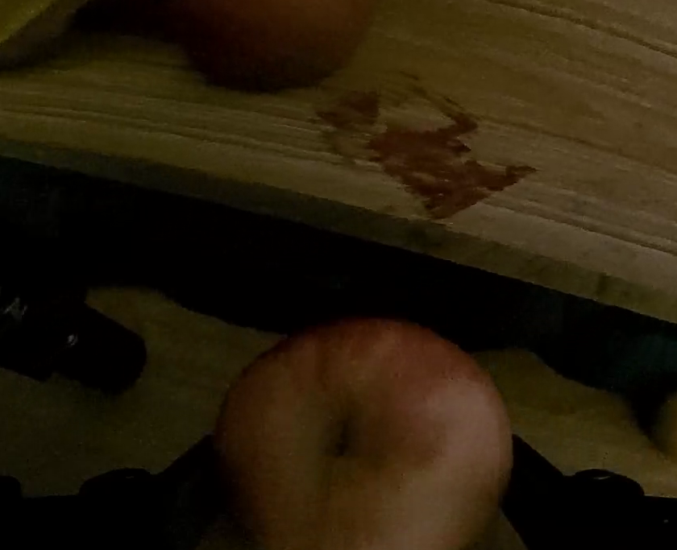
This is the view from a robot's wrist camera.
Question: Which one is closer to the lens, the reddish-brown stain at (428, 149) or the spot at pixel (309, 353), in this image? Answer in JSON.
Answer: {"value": "spot at pixel (309, 353)"}

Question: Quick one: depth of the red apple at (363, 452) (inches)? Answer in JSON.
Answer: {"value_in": 4.1}

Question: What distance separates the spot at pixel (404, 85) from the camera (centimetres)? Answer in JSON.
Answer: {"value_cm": 19.6}

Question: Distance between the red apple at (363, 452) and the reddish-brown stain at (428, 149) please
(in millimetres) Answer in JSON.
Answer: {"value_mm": 100}

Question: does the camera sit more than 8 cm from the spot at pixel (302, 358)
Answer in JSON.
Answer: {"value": true}

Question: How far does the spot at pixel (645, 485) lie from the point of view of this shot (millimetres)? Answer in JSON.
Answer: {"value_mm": 171}

